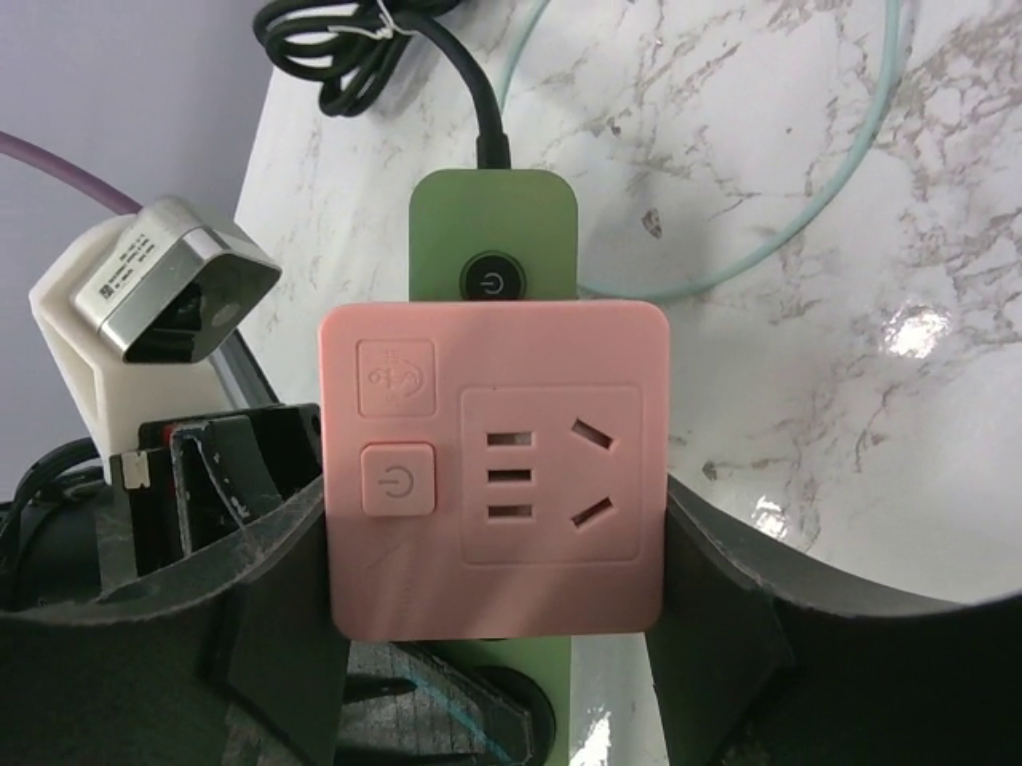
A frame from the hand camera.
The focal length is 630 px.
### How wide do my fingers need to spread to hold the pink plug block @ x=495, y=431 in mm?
approximately 59 millimetres

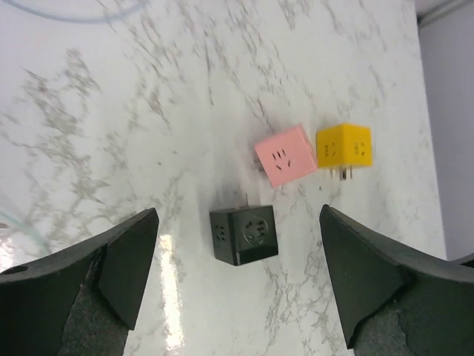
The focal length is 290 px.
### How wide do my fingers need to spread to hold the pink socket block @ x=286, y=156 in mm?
approximately 61 millimetres

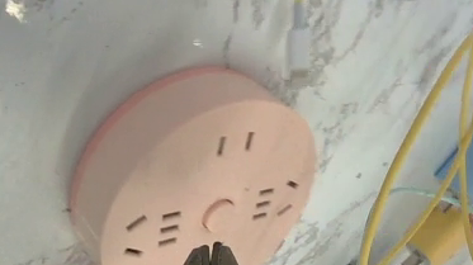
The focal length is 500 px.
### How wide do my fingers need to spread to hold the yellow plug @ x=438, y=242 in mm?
approximately 42 millimetres

